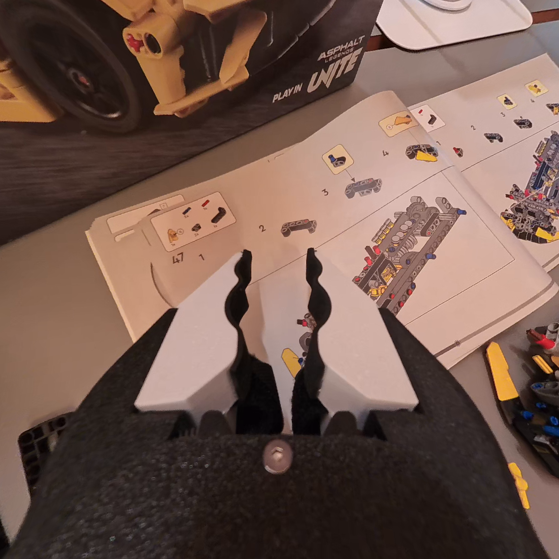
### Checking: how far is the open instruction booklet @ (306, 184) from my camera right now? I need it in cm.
19.5 centimetres.

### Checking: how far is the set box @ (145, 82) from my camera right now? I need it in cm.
13.6 centimetres.

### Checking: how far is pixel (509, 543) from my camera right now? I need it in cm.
4.1 centimetres.

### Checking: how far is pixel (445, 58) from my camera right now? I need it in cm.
27.8 centimetres.

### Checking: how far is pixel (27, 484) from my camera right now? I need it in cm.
12.7 centimetres.

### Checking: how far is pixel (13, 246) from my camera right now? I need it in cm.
16.3 centimetres.

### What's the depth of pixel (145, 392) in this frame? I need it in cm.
6.5 centimetres.

